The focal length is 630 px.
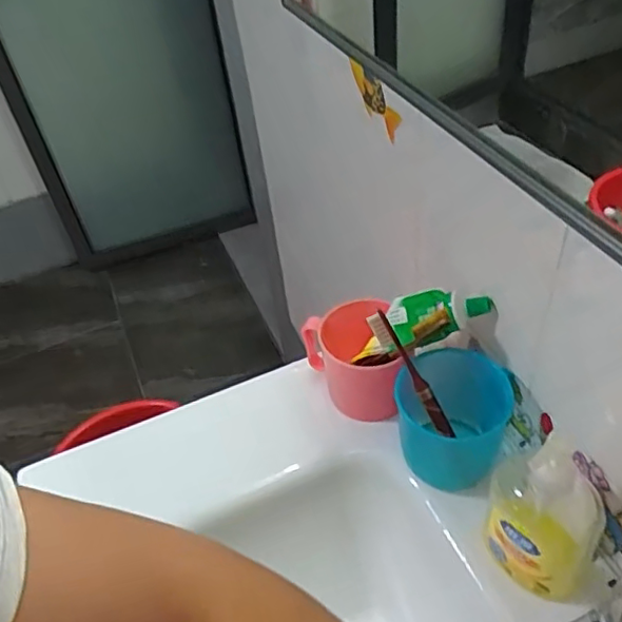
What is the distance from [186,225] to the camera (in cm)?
216.8

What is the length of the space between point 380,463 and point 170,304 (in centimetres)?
145.5

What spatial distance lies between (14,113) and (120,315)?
0.653m

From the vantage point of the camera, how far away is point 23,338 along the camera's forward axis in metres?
2.051

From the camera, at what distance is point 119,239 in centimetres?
219.5

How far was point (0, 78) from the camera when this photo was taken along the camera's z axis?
1630 millimetres

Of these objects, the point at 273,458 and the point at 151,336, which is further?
the point at 151,336

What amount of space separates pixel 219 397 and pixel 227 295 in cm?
120.2

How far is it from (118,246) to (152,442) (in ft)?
5.328

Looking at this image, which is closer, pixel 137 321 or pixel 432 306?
pixel 432 306

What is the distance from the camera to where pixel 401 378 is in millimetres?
578

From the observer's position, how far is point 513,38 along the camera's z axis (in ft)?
7.933

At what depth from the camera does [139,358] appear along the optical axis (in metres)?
1.978

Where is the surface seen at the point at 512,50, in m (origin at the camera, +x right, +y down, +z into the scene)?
(0.789, -1.019, 2.469)

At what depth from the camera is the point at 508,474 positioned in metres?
0.504

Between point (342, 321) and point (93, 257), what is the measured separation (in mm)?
1737

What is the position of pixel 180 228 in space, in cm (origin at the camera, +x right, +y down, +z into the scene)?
(-44.7, -28.4, 216.9)

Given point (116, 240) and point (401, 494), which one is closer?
point (401, 494)

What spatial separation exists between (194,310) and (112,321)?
0.933 feet

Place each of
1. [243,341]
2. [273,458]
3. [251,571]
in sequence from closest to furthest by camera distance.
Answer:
1. [251,571]
2. [273,458]
3. [243,341]

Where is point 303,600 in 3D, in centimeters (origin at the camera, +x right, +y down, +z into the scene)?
(-0.4, 15.4, 33.5)

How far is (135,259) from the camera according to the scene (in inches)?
86.40

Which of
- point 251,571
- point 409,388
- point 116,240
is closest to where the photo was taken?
point 251,571
